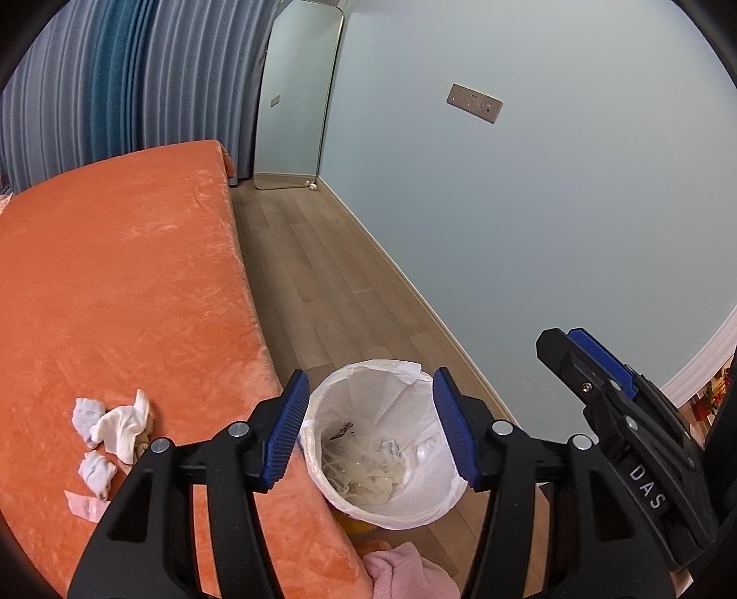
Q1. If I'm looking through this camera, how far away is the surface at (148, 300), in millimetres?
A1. ~426mm

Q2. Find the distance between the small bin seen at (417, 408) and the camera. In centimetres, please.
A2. ~47.3cm

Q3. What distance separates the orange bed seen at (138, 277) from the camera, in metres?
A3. ~0.453m

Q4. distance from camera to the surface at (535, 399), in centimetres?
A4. ~86.6cm

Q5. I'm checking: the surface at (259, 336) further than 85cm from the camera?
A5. no

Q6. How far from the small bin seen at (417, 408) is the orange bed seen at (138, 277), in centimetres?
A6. ~62.1cm

